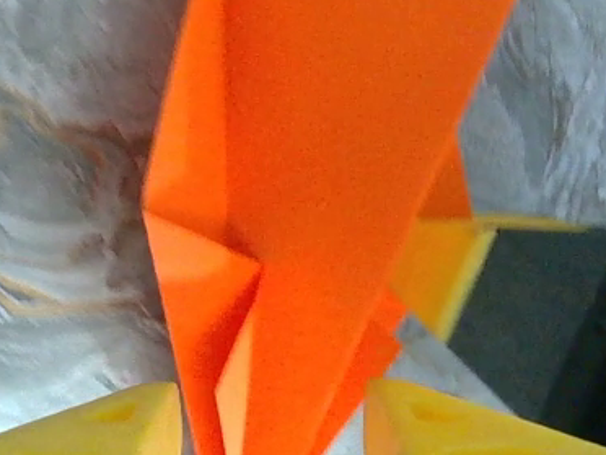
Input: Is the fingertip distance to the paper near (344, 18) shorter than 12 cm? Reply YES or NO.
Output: YES
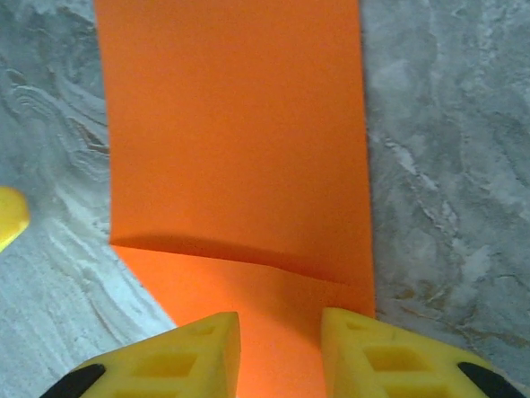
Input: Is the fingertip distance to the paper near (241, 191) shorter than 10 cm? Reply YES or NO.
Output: YES
